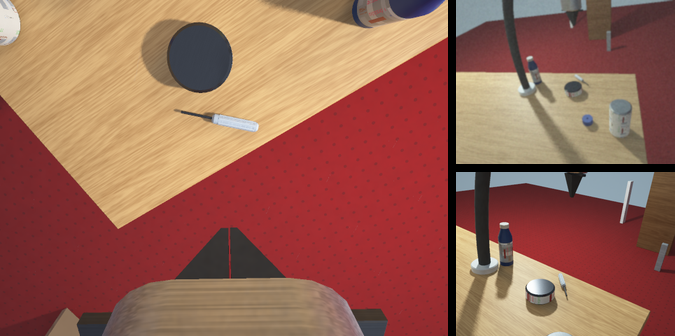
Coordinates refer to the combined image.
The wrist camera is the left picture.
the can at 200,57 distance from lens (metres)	0.355
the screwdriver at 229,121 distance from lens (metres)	0.403
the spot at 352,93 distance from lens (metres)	1.077
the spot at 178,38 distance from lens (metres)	0.347
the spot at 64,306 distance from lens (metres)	1.511
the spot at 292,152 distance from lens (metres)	1.168
